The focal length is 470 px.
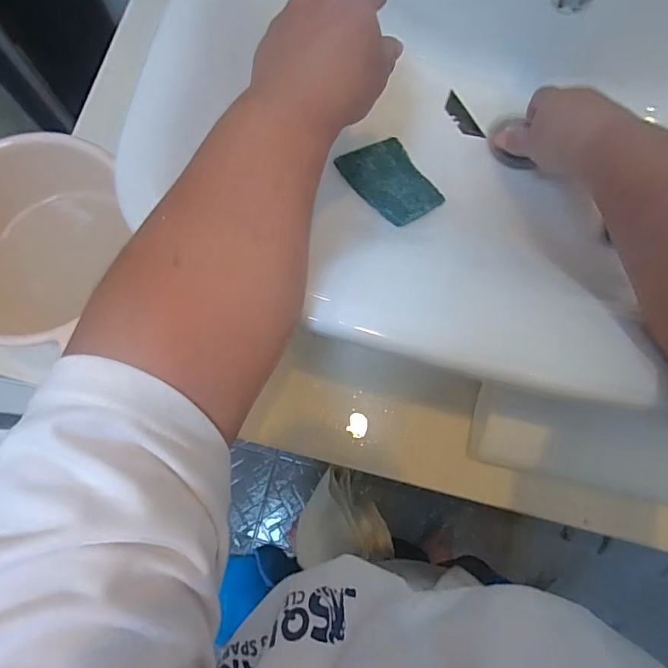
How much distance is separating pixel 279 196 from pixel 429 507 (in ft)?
3.788

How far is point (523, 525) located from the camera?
107.6 centimetres

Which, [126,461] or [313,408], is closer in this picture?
[126,461]

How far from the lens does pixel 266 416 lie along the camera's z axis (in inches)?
15.90

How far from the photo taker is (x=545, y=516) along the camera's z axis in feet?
1.279

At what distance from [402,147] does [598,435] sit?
0.929 feet

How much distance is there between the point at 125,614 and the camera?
5.94 inches

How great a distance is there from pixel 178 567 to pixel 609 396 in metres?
0.299

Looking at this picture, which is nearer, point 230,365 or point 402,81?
point 230,365

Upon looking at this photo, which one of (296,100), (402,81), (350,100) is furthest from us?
(402,81)

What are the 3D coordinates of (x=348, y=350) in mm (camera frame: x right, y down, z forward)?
(13, 15, 419)

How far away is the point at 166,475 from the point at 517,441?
0.276 m

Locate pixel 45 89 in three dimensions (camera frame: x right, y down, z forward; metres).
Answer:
(-0.363, -0.307, 0.589)

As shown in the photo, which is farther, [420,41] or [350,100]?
[420,41]

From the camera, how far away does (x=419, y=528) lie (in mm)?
1220

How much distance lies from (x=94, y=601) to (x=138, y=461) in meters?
0.046

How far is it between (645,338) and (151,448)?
10.75 inches

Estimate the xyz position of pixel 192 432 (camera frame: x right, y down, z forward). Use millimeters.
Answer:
(-60, 42, 198)

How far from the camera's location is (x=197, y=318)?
0.650ft

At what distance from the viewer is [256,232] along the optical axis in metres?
0.211

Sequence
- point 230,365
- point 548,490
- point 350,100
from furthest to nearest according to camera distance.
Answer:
point 548,490 → point 350,100 → point 230,365

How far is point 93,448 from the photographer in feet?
0.562

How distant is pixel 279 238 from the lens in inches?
8.51
